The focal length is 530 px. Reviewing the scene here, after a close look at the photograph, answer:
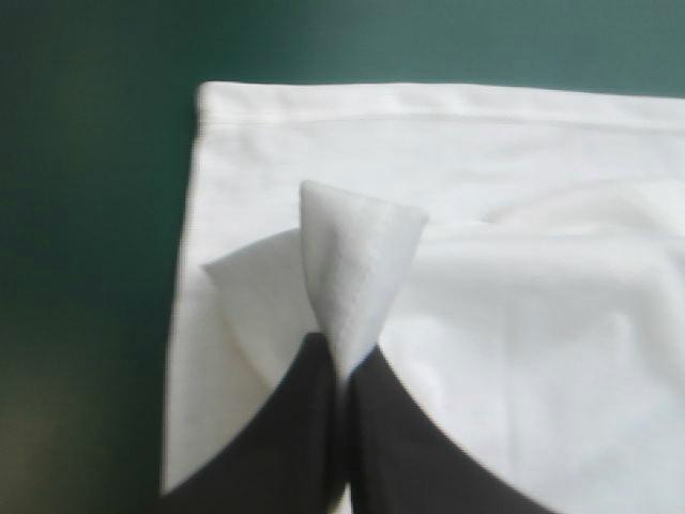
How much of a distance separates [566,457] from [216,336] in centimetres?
16.8

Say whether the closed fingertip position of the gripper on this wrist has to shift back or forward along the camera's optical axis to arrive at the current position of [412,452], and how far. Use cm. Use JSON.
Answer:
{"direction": "back", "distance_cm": 4.8}

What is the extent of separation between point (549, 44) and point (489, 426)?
0.698ft

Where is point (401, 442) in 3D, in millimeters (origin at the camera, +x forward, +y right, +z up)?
(75, 9, -30)

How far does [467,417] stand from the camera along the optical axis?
0.243 meters

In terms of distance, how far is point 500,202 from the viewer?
275 millimetres

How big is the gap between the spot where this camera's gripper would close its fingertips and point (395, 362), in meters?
0.131

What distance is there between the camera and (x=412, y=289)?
256mm

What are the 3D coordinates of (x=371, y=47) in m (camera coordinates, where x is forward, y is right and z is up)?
(0.292, 0.019, 0.101)

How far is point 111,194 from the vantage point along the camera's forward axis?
0.822 feet

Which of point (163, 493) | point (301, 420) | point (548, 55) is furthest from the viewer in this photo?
point (548, 55)

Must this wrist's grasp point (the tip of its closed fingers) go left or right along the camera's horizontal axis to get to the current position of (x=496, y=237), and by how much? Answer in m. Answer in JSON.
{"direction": "right", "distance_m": 0.077}

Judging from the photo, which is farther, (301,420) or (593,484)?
(593,484)

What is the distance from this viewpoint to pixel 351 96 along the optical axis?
0.281 m

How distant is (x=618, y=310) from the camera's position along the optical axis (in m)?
0.267

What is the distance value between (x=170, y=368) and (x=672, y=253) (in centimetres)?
25.6

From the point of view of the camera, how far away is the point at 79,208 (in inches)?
9.72

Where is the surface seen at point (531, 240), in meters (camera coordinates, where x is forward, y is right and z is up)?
(0.267, 0.097, -0.005)

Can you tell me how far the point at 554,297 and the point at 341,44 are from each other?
0.568 ft

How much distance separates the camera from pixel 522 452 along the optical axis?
242 mm

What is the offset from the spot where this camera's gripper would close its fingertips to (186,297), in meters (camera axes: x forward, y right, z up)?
(0.119, -0.070, 0.002)

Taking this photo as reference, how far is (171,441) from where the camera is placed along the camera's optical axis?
0.223m

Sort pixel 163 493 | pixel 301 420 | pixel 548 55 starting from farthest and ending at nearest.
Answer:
pixel 548 55 > pixel 163 493 > pixel 301 420

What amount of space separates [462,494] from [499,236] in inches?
8.49

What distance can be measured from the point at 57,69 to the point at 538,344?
0.272 m

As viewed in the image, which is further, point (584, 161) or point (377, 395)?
point (584, 161)
